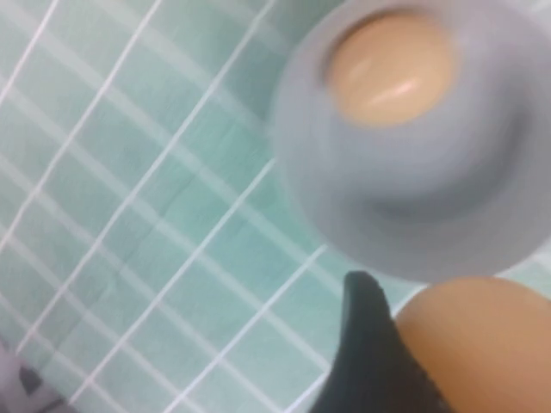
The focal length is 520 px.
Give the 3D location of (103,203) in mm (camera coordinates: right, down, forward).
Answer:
(-95, -5, 302)

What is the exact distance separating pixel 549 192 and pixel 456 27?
7.9cm

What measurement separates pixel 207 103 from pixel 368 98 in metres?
0.096

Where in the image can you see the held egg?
[482, 344]

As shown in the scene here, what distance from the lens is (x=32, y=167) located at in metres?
0.311

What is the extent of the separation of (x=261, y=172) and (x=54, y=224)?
13.5cm

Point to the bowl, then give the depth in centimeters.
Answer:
[413, 206], 24.9 centimeters

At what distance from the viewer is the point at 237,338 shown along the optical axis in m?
0.294

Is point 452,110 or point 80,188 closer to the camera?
point 452,110

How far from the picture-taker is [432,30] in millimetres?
201

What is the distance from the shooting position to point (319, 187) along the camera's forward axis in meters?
0.237

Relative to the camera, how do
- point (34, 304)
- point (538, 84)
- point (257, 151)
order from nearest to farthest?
point (538, 84) → point (257, 151) → point (34, 304)

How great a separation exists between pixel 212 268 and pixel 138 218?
52 mm

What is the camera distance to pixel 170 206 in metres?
0.290

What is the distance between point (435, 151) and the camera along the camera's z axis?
24.3 centimetres

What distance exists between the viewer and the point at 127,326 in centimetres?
31.3

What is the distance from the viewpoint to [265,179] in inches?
10.66

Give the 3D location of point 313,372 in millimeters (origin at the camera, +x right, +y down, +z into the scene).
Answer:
(25, 88, 285)

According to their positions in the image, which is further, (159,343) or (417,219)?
(159,343)
